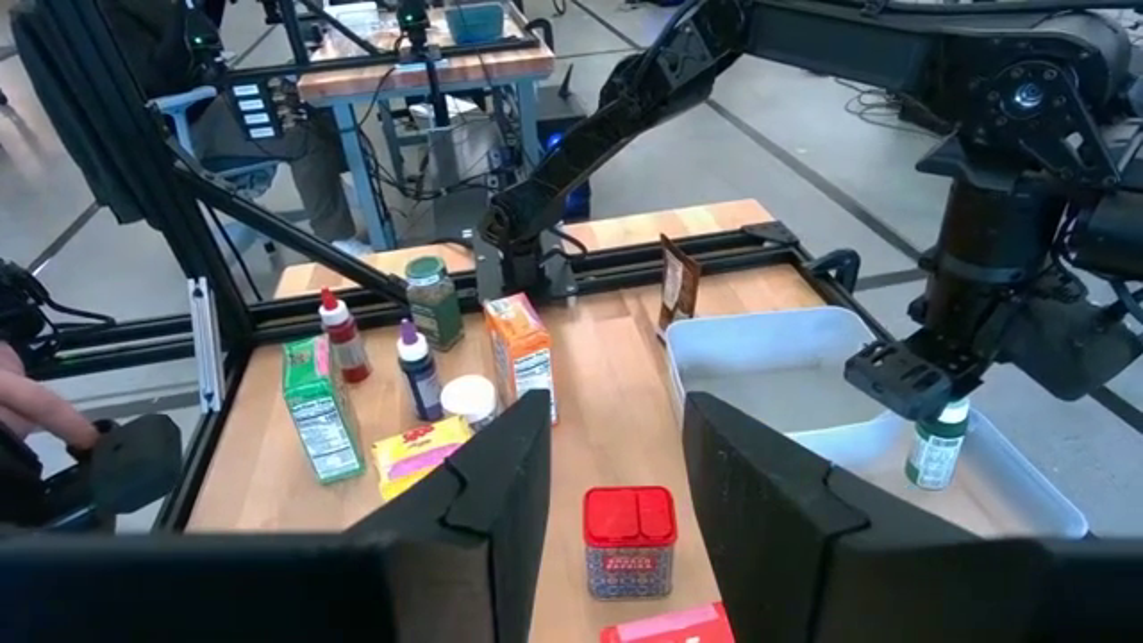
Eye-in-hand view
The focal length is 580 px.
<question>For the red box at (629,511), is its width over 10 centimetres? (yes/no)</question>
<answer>No.</answer>
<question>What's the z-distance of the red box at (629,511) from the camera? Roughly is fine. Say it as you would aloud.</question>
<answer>Forty-one centimetres.</answer>
